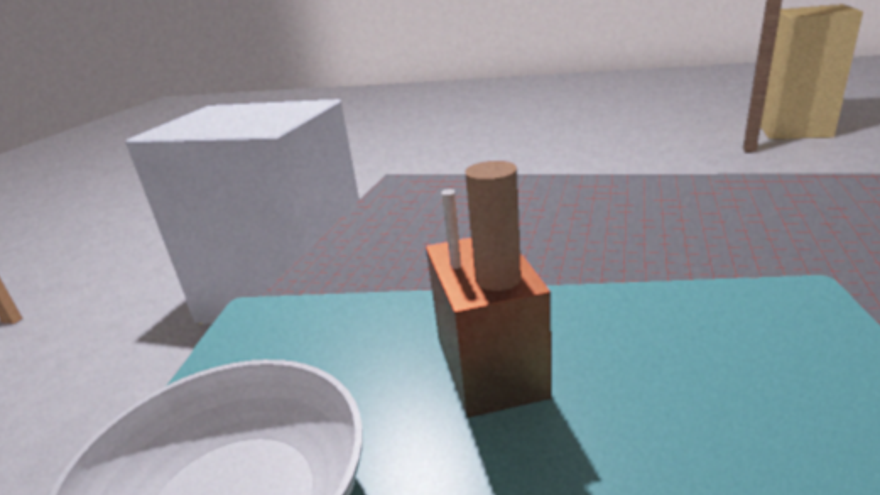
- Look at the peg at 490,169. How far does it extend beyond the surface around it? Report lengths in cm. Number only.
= 6.2
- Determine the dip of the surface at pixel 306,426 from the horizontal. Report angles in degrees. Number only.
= 35
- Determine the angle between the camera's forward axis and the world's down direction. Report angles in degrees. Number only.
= 63
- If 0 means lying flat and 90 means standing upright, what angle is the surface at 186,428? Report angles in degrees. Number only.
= 40
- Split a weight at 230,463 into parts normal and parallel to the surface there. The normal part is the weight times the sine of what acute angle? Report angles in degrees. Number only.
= 90
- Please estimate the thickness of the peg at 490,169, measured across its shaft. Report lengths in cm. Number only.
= 2.5
